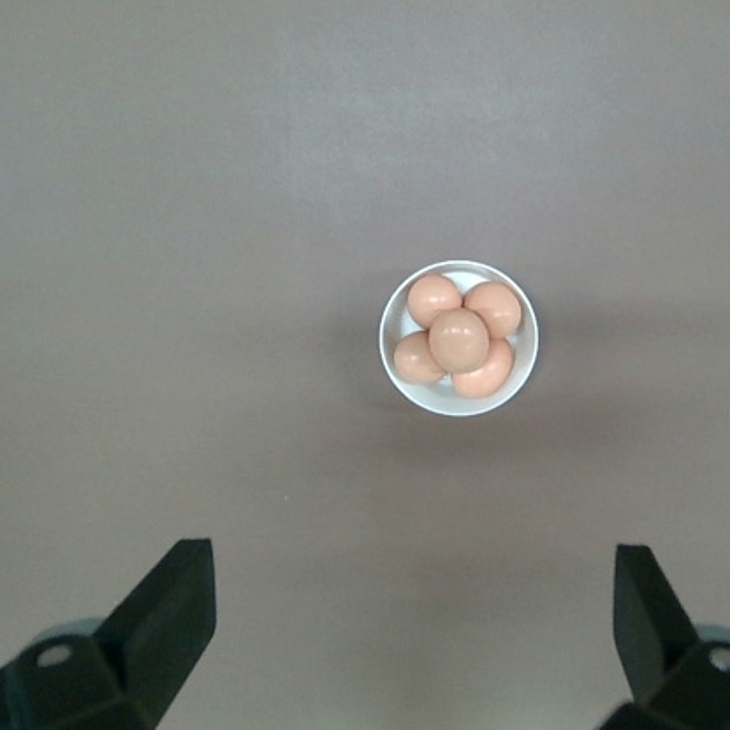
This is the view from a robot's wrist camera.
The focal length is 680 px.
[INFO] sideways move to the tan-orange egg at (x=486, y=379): right by 3.0cm
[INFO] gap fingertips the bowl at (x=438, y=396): 36.8cm
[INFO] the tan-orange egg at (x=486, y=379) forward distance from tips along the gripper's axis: 35.1cm
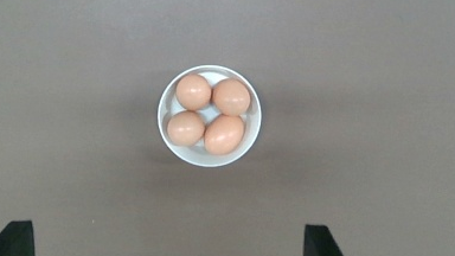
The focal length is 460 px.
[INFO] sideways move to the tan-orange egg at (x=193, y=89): right by 0.3cm
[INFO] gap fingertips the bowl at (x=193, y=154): 38.3cm
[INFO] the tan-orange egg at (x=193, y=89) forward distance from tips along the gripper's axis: 36.3cm
